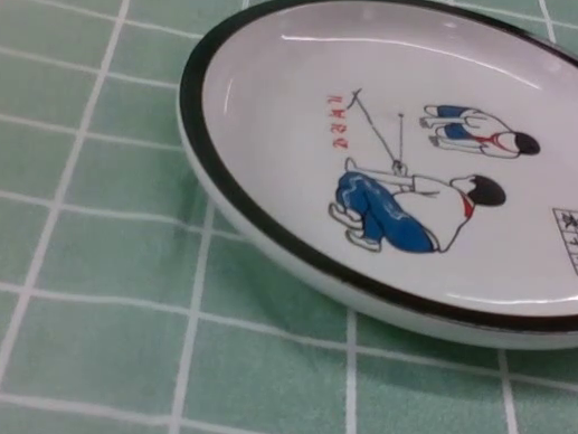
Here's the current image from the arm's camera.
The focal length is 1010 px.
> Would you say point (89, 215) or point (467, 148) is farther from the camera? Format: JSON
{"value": "point (467, 148)"}
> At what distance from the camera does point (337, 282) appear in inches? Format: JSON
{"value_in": 11.7}
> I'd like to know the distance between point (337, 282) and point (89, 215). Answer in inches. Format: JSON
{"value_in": 3.4}
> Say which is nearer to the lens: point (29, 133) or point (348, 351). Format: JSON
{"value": "point (348, 351)"}
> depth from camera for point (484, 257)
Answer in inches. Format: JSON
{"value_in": 13.5}
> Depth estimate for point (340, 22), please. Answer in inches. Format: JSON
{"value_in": 16.6}
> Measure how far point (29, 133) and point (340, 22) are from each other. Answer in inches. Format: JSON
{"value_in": 5.4}
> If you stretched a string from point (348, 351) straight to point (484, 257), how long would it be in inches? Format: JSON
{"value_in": 2.7}
